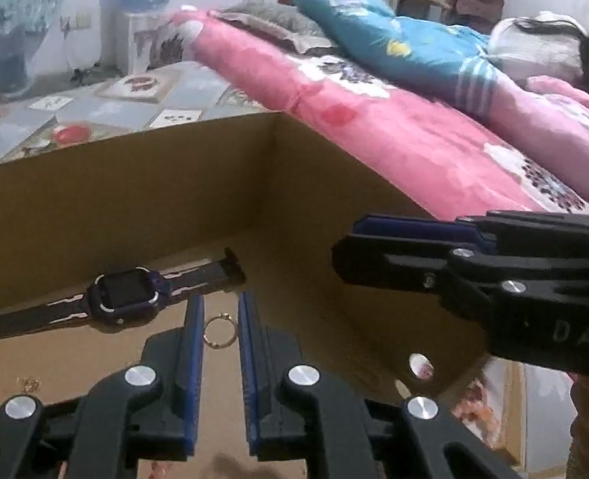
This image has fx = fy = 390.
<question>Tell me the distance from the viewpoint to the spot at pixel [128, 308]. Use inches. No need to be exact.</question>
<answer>It's about 9 in away.</answer>
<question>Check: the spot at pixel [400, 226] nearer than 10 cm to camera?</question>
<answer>no</answer>
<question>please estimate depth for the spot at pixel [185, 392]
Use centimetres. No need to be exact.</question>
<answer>That's 8 cm.</answer>
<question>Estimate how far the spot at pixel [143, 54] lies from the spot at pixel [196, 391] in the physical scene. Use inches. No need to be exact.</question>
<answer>Just about 83 in.</answer>
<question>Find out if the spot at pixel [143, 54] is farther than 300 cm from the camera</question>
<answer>no</answer>
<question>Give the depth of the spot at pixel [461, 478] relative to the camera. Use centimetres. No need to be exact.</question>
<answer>I'd estimate 6 cm.</answer>
